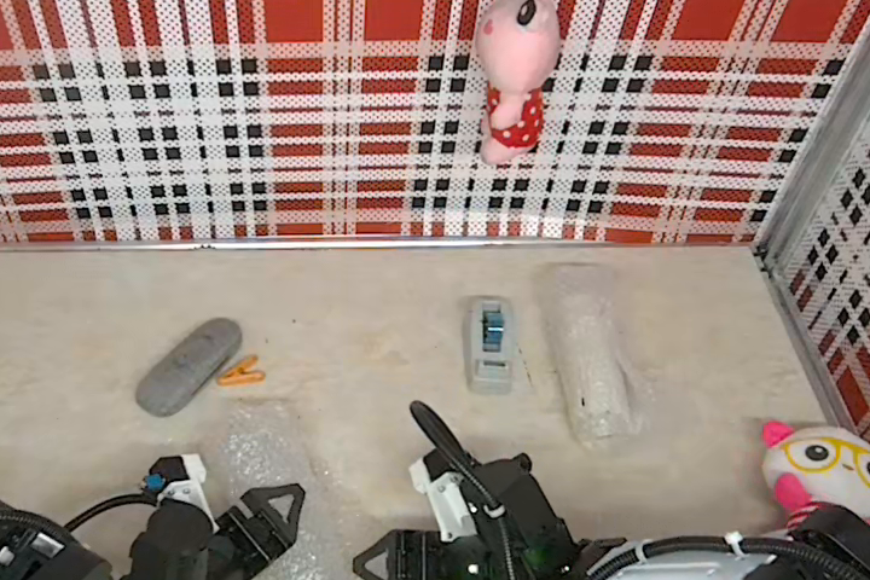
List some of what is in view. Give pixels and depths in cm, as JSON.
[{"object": "grey tape dispenser", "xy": [491, 323], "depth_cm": 108.1}, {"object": "pink hanging plush toy", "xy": [514, 47], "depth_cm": 92.4}]
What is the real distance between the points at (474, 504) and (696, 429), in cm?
43.5
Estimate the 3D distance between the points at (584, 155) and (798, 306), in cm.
36.7
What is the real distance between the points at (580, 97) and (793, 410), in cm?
46.2
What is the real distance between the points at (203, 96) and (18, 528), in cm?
69.0
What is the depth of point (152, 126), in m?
1.138
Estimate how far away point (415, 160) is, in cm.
119.7
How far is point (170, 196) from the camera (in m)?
1.241
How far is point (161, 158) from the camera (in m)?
1.179
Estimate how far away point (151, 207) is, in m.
1.246
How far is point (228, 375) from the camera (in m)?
1.084
